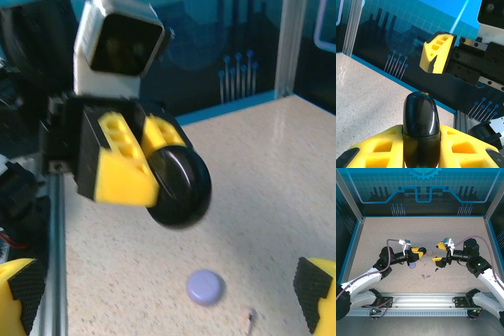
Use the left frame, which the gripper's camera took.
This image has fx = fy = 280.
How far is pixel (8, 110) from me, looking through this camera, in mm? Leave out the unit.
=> 266
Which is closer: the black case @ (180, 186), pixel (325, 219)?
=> black case @ (180, 186)
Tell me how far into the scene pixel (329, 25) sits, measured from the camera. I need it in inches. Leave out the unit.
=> 27.2
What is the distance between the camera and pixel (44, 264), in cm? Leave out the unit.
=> 45.8
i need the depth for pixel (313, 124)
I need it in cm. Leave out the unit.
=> 69.8
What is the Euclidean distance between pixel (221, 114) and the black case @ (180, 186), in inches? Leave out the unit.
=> 28.3
